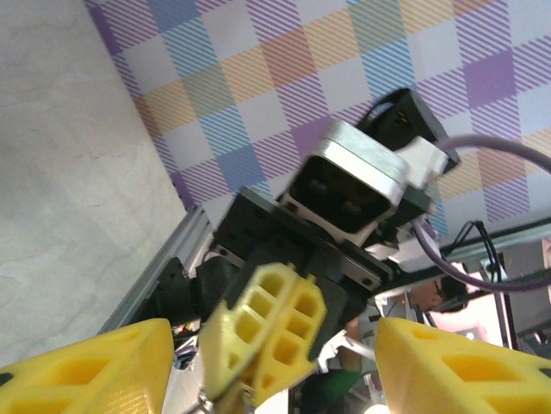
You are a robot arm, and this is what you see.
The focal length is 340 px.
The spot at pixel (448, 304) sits 70.1 centimetres from the camera.
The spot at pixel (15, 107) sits 36.9 centimetres from the camera.
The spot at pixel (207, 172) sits 75.9 centimetres from the camera.
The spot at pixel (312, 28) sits 64.0 centimetres from the camera.
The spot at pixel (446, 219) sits 76.0 centimetres from the camera.
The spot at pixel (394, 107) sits 21.6 centimetres from the camera.
